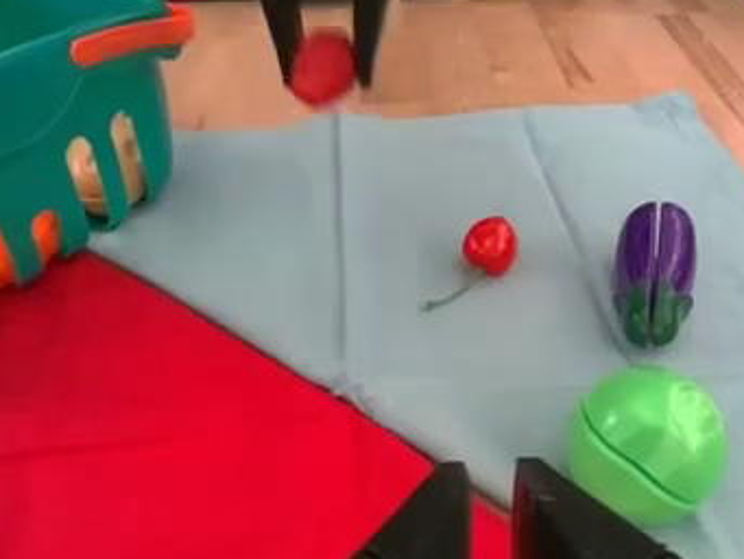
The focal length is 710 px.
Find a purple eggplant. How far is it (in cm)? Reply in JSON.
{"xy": [657, 250], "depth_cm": 28.8}
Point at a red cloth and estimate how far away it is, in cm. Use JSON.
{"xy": [84, 472], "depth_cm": 24.1}
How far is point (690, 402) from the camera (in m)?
0.21
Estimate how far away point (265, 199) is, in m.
0.36
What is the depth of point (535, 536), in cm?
8.5
